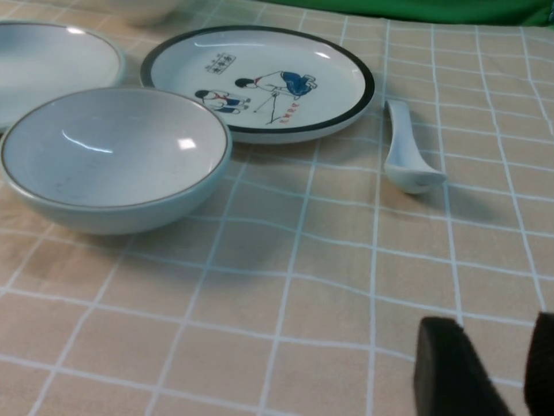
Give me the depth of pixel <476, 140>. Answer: About 16.5 inches
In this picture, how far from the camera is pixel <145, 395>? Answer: About 9.4 inches
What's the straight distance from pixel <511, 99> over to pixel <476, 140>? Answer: About 3.5 inches
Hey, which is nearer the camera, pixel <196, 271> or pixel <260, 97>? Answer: Pixel <196, 271>
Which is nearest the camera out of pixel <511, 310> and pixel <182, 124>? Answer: Pixel <511, 310>
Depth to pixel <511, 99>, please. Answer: About 18.8 inches
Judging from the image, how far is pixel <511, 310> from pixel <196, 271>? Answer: About 7.0 inches
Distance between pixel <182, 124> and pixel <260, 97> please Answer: About 4.3 inches
